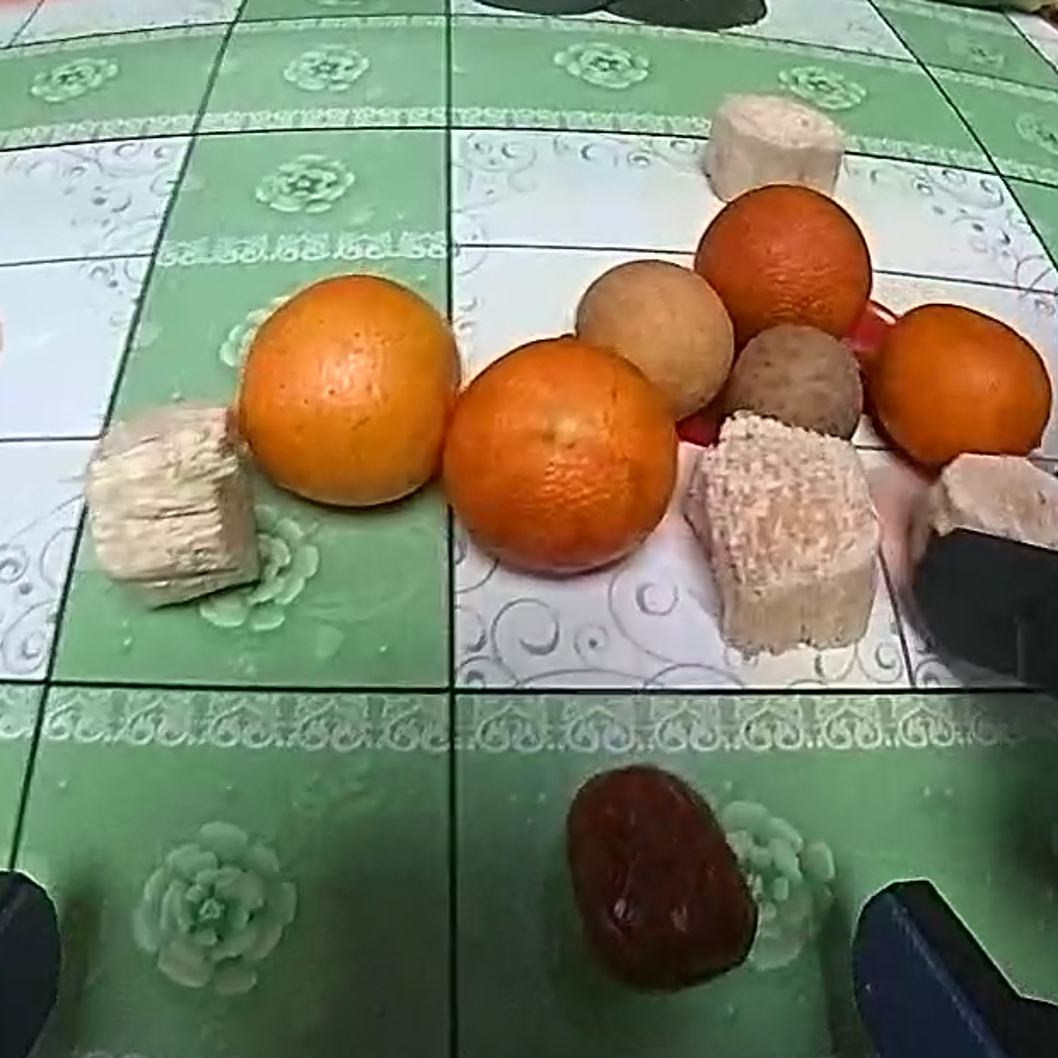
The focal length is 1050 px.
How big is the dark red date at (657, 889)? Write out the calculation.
Real size ~ 2.7 cm
Endpoints: (611, 772), (695, 983)
Size in the image = sqrt((695 - 611)**2 + (983 - 772)**2) = 227 px
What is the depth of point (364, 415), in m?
0.142
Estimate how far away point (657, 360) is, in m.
0.154
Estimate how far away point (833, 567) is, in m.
0.136
